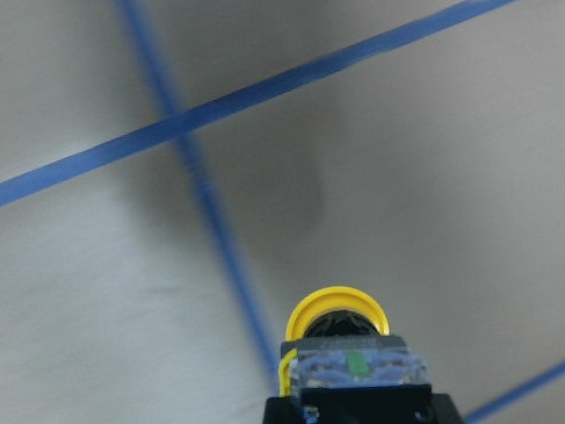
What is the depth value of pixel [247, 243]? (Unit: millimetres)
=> 297
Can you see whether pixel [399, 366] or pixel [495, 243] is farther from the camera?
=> pixel [495, 243]
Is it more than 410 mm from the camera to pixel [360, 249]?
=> no
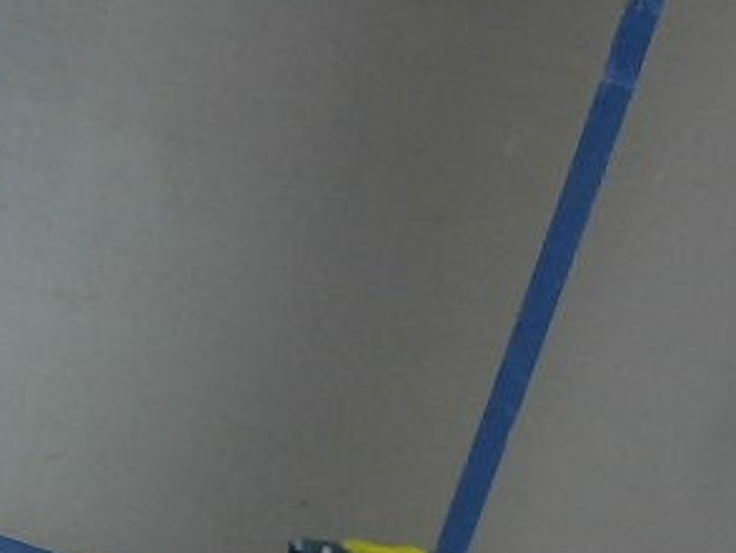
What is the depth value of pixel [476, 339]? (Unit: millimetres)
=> 358
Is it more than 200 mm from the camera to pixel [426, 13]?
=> yes
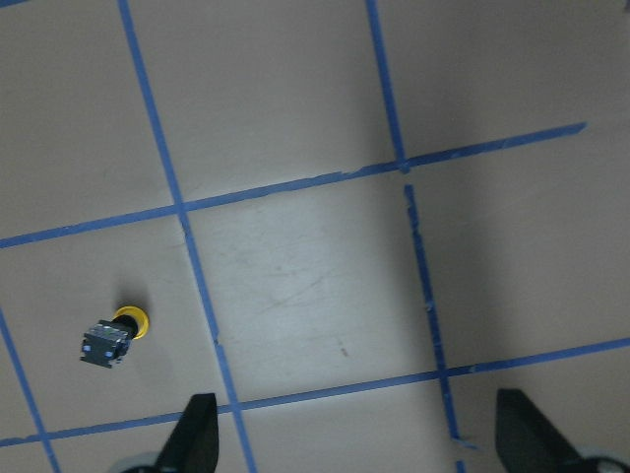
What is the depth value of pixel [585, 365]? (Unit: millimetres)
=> 503
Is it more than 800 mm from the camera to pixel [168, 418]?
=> no
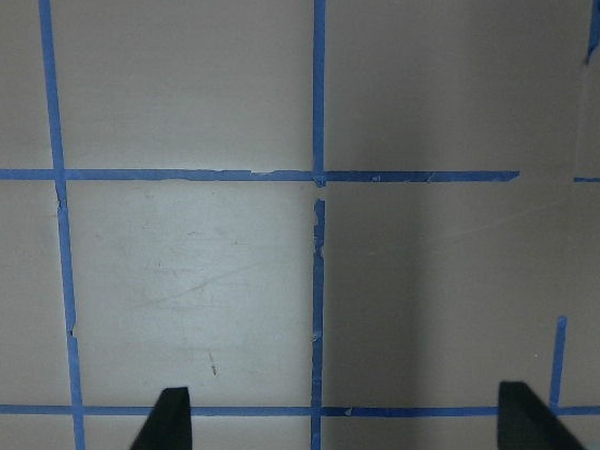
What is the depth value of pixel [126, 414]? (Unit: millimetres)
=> 516
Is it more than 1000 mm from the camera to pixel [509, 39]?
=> no
